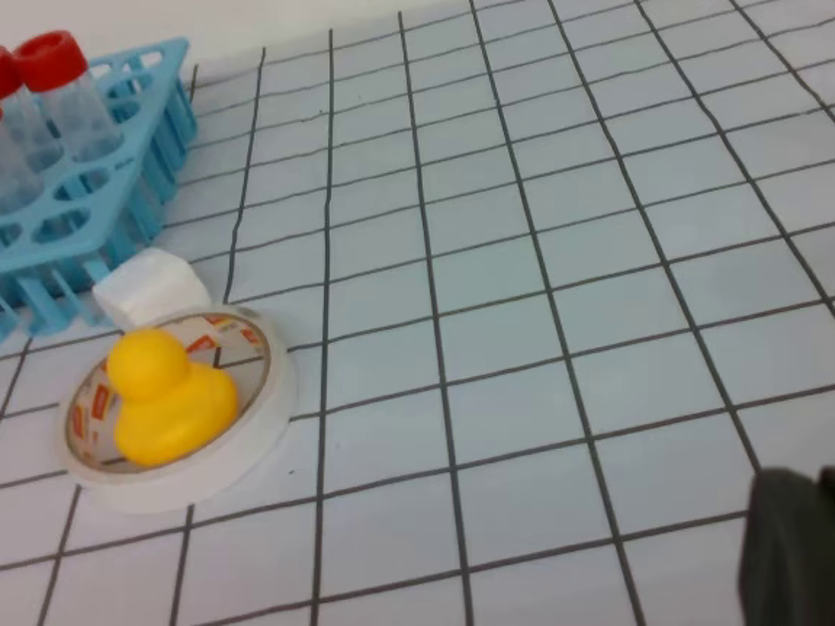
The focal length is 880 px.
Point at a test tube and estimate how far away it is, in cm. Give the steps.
Position in the image: (50, 60)
Edge pixels: (45, 108), (93, 84)
Apparent span = sqrt((93 - 45)^2 + (108 - 84)^2) = 54 px
Actual span ≈ 2.6 cm
Distance = focal length * actual span / apparent span = 880 * 2.6 / 54 = 42.4 cm
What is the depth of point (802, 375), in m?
0.33
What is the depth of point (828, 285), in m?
0.36
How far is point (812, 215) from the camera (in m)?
0.40
